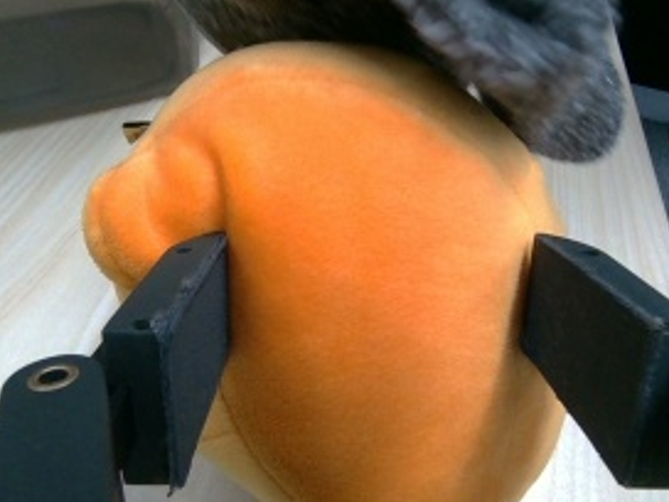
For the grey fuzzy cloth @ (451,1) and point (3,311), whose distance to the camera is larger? Point (3,311)
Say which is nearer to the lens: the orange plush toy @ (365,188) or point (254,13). The orange plush toy @ (365,188)
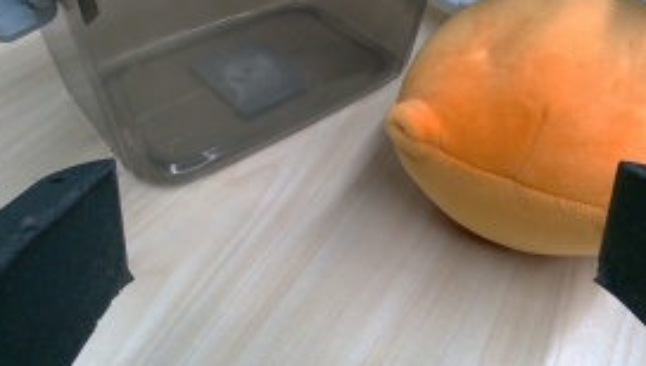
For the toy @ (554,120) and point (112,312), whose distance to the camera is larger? Point (112,312)
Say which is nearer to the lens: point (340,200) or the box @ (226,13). The box @ (226,13)
